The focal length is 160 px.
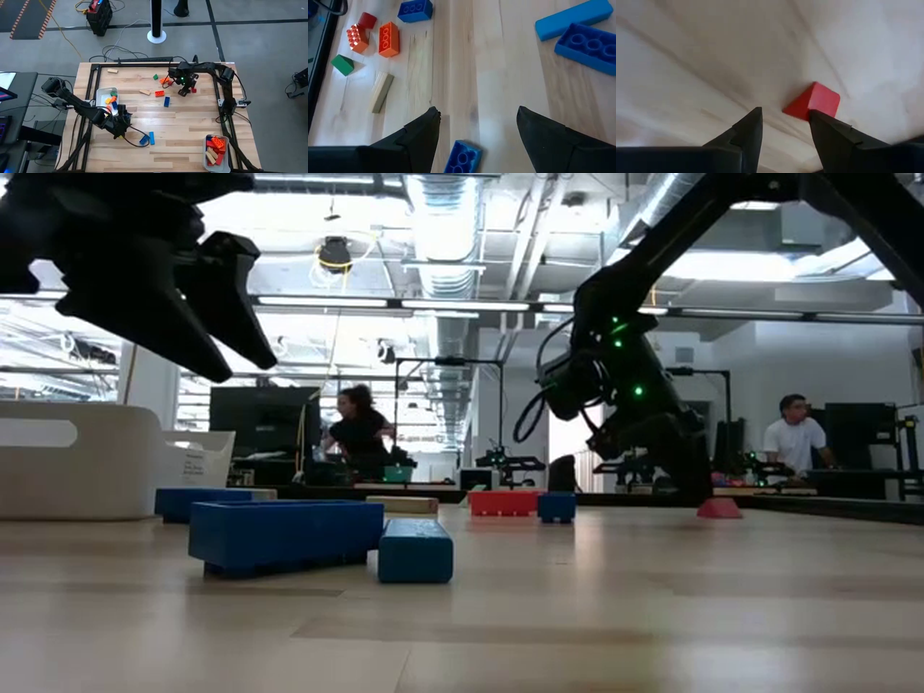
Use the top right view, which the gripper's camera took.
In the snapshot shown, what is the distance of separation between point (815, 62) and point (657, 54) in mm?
91

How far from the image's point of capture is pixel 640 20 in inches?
2.86

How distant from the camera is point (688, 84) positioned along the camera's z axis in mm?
100

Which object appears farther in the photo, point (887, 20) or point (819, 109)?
point (819, 109)

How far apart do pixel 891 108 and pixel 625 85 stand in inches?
8.07

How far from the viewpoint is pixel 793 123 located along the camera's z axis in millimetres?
141

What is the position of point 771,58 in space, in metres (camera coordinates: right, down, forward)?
(-0.001, -0.017, 0.094)

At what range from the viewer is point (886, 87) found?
121 mm

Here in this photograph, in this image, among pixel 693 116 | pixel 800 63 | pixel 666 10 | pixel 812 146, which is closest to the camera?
pixel 666 10

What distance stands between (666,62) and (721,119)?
0.195 ft

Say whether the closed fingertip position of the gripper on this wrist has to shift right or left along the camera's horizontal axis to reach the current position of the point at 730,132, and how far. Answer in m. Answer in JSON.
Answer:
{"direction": "left", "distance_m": 0.029}

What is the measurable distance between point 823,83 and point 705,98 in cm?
8.4

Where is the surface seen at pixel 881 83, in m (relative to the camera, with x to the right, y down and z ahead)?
(0.083, -0.003, 0.117)

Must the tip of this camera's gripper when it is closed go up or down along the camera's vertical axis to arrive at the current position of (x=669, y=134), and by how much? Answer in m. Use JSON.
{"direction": "down", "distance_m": 0.023}

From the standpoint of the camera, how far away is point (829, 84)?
0.113m

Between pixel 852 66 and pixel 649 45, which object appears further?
pixel 852 66

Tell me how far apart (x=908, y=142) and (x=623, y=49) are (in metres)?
0.285

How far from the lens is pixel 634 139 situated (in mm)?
134

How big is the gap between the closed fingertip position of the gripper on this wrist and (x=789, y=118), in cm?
2.8

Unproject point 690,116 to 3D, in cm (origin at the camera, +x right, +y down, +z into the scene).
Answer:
(-6.4, 2.3, 12.2)

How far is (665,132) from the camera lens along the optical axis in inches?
5.20

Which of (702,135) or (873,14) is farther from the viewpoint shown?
(702,135)

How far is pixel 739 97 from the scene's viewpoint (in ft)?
0.370

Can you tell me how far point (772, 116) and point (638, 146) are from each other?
0.416 feet

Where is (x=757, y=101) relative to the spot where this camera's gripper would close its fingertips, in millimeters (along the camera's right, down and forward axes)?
(-22, -8, 8)

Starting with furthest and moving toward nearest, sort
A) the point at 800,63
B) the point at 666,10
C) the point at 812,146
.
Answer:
the point at 812,146
the point at 800,63
the point at 666,10

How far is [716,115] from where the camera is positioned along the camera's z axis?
0.404 ft
